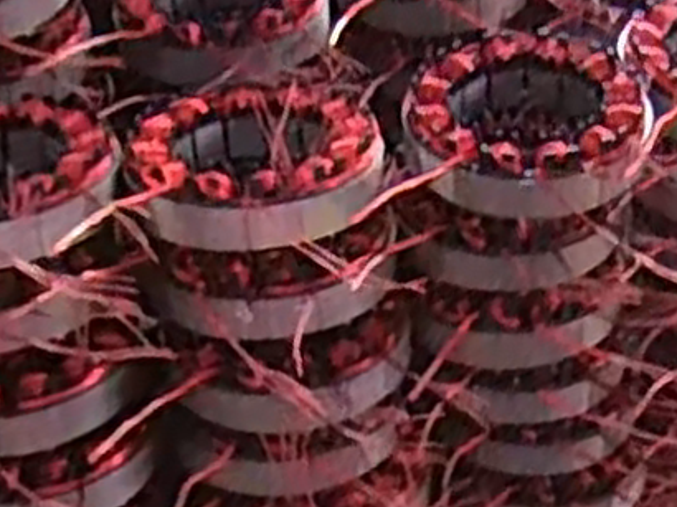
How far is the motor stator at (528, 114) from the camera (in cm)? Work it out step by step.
Edges: (401, 118), (654, 118)
Actual size ≈ 9.2 cm
Size in the image = 654 - 401 = 253 px
Focal length ≈ 1270 px
Distance from the camera = focal length × actual size / size in the image = 1270 × 9.2 / 253 = 46.2 cm
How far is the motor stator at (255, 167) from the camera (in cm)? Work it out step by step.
Edges: (126, 167), (384, 146)
Actual size ≈ 9.0 cm
Size in the image = √((384 - 126)² + (167 - 146)²) = 259 px
Distance from the camera = focal length × actual size / size in the image = 1270 × 9.0 / 259 = 44.1 cm
